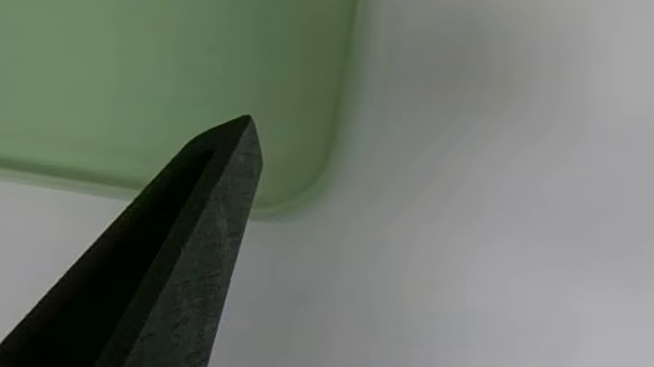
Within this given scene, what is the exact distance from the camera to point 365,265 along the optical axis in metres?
0.343

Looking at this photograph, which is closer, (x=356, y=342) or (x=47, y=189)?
(x=356, y=342)

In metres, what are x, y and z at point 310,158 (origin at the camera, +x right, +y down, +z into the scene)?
(-0.005, -0.011, 0.350)

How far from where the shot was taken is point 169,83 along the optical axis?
36.4 centimetres

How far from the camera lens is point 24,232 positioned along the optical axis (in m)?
0.374

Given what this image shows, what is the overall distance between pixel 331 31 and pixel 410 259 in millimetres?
103

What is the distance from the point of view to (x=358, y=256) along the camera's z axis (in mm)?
344

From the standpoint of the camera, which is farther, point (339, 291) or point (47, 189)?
point (47, 189)

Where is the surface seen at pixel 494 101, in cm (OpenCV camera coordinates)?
(7.1, -3.5, 33.6)

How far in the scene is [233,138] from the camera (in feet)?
0.388

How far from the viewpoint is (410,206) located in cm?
34.1

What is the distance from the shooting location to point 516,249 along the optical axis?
33.1 cm

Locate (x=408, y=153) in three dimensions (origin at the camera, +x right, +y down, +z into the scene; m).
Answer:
(0.036, -0.013, 0.342)

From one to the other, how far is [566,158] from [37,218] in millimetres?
226

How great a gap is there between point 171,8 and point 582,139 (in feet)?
0.607

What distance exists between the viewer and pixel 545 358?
326 millimetres

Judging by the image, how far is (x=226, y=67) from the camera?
35.9 centimetres

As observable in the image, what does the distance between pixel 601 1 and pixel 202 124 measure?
0.584ft

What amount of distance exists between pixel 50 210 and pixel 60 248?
0.67 inches

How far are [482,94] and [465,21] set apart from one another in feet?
0.107
